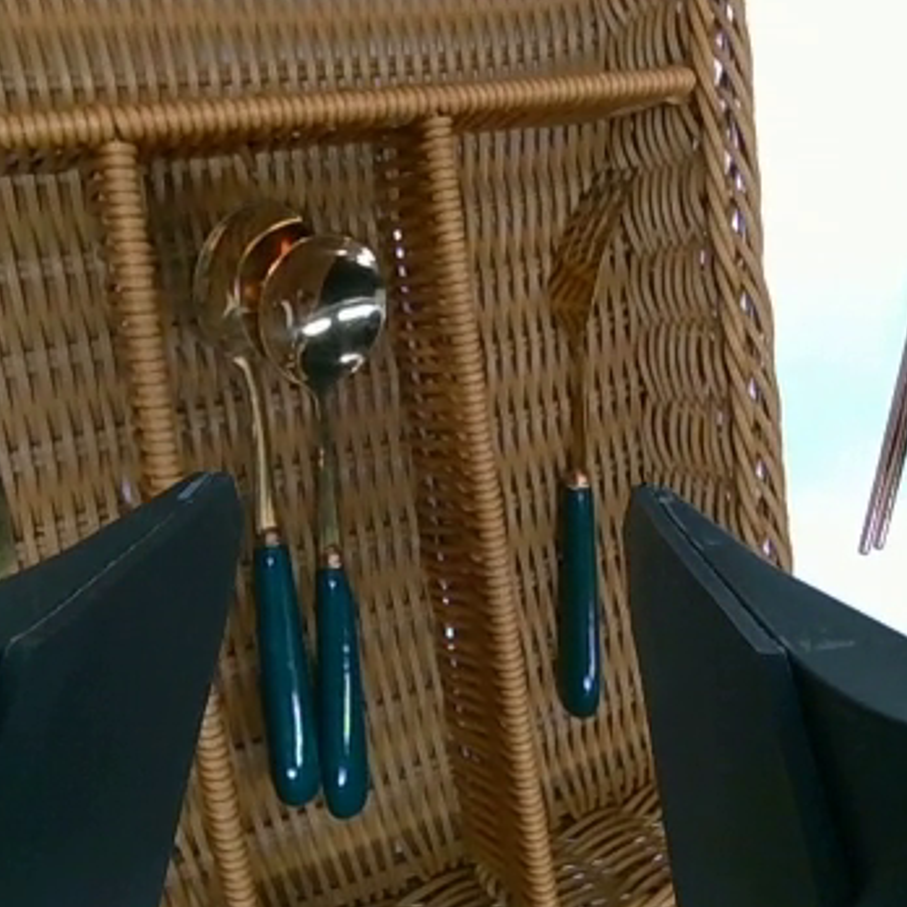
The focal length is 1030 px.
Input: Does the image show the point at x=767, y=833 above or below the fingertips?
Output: Below.
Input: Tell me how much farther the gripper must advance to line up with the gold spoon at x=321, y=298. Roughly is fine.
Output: Approx. 12 cm.
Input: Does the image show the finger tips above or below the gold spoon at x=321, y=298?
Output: Below.
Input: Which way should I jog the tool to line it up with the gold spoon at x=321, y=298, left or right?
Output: Left.
